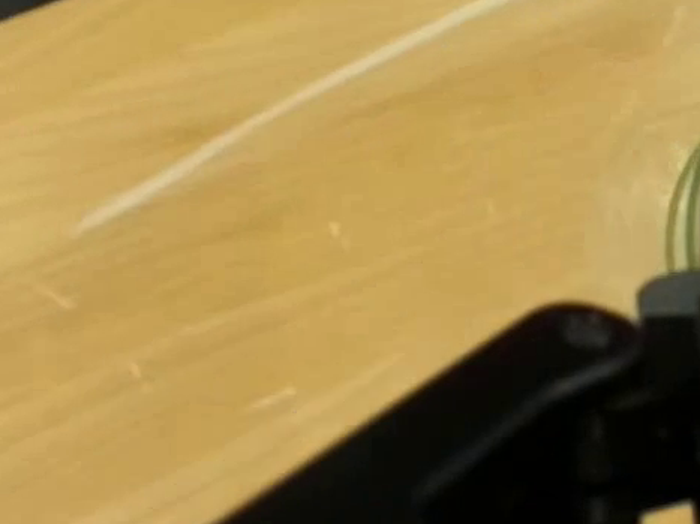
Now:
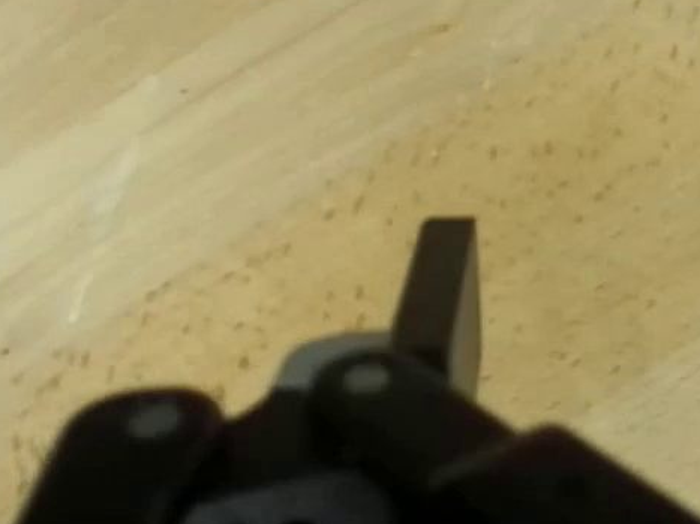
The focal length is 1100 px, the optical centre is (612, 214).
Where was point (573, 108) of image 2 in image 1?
out of view
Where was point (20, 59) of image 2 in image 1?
out of view
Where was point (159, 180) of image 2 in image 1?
out of view
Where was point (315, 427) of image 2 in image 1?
on the gripper
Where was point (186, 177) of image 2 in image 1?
out of view
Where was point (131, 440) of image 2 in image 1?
on the gripper
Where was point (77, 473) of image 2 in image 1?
on the gripper
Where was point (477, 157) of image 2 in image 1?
out of view
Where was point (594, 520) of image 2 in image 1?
on the gripper
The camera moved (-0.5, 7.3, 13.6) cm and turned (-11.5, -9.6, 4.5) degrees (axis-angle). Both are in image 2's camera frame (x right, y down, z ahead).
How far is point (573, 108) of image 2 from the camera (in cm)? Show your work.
Match in image 1: out of view, so can't triangulate
Depth ≈ 27.7 cm
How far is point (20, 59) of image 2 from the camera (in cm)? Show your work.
Match in image 1: out of view, so can't triangulate
Depth ≈ 25.6 cm
